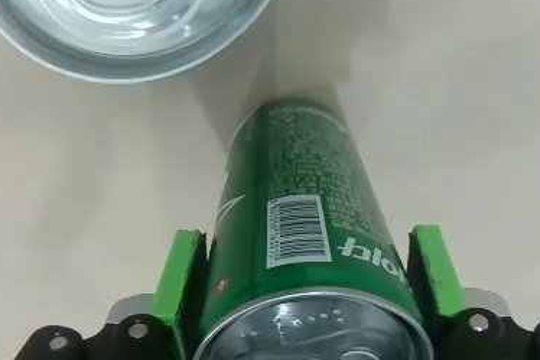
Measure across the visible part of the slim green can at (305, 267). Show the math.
Actual size: about 4.4 cm
Edges: (210, 267), (402, 267)
Size in pixels = 402 - 210 = 192 px
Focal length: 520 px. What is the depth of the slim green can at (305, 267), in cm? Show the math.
Depth = focal length * actual size / size in pixels = 520 * 4.4 / 192 = 11.9 cm
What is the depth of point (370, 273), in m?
0.10
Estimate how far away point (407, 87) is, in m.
0.21
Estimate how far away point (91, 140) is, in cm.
21.9
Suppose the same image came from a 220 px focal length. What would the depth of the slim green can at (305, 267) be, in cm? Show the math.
Depth = focal length * actual size / size in pixels = 220 * 4.4 / 192 = 5.0 cm
